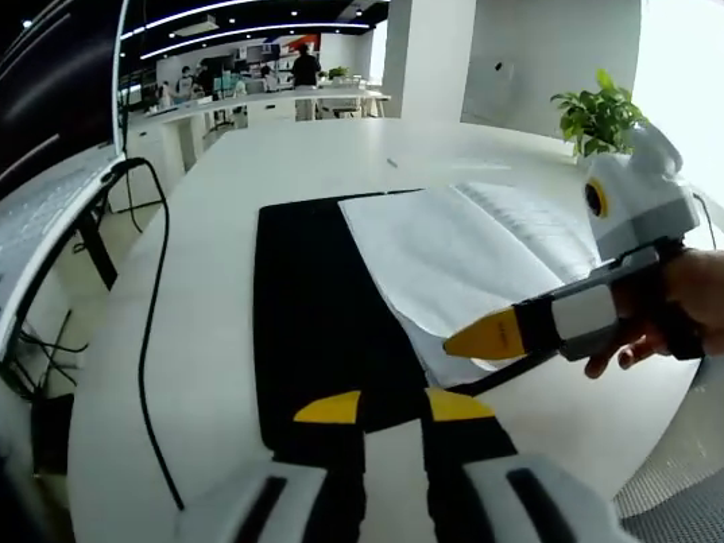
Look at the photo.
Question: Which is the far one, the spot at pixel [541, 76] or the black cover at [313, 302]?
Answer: the spot at pixel [541, 76]

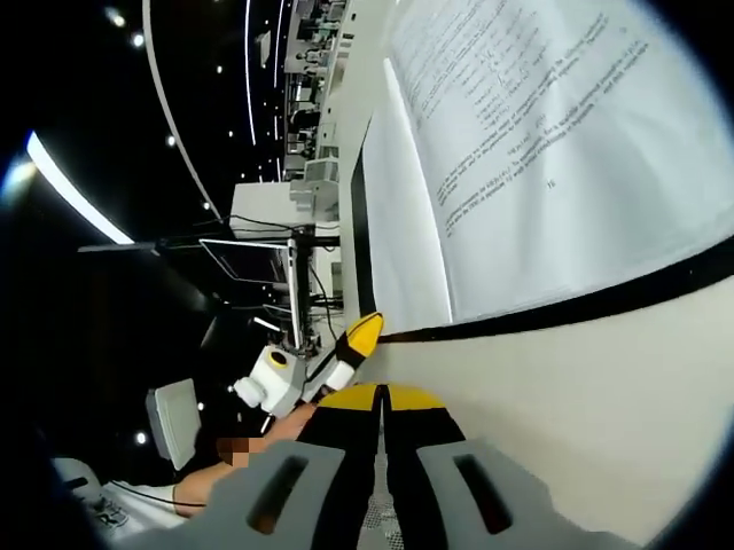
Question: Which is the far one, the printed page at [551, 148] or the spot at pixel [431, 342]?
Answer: the spot at pixel [431, 342]

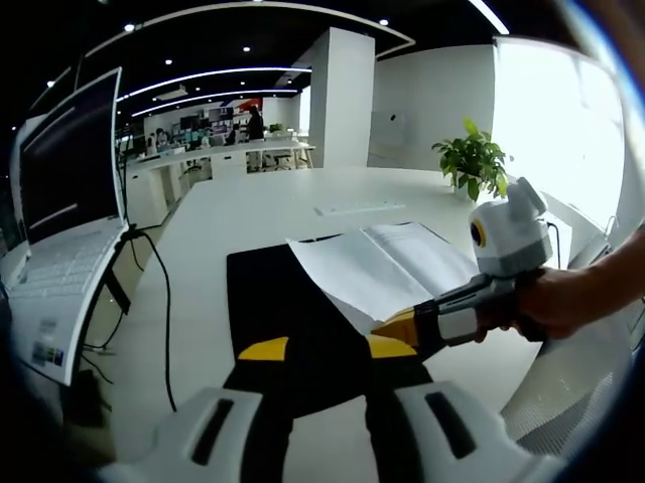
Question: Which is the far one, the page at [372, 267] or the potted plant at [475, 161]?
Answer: the potted plant

